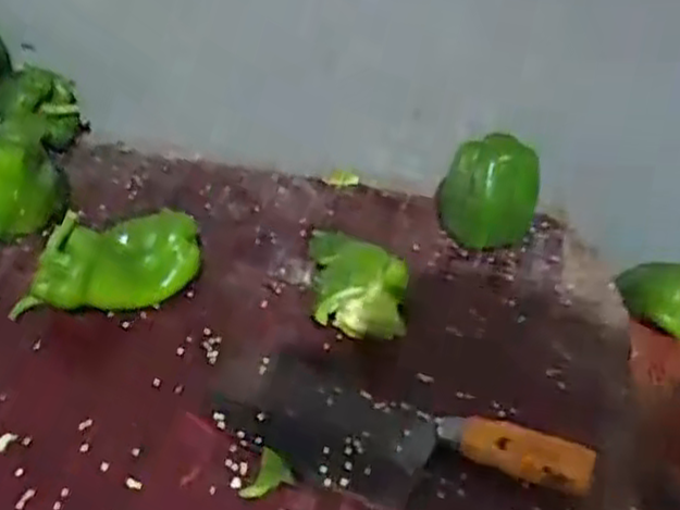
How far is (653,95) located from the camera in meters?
0.41

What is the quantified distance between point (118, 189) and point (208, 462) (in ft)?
1.11

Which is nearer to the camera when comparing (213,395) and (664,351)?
(213,395)

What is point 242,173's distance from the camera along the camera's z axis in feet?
2.66

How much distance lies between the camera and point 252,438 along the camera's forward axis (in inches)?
21.43

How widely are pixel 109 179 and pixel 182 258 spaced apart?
16.7cm

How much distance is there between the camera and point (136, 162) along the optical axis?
0.83 metres

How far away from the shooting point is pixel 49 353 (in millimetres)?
605

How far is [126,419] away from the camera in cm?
56.4

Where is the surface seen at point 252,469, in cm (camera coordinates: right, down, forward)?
(-5.6, 13.7, 52.7)

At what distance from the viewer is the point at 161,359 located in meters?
0.61

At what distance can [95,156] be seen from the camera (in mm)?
819

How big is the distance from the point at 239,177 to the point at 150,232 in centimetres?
18.8

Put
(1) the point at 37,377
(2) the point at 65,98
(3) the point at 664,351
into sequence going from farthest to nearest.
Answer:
(2) the point at 65,98 → (3) the point at 664,351 → (1) the point at 37,377

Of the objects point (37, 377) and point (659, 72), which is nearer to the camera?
point (659, 72)

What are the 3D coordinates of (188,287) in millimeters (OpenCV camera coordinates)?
(-124, 27, 671)

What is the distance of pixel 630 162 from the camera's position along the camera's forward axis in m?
0.49

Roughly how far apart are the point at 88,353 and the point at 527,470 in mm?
324

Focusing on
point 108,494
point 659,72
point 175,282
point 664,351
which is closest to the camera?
point 659,72

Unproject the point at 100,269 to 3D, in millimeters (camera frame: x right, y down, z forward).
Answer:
(-182, 11, 618)

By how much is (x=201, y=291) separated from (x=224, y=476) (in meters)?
0.19

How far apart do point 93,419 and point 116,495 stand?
0.07 m

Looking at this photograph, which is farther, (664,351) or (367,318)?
(664,351)
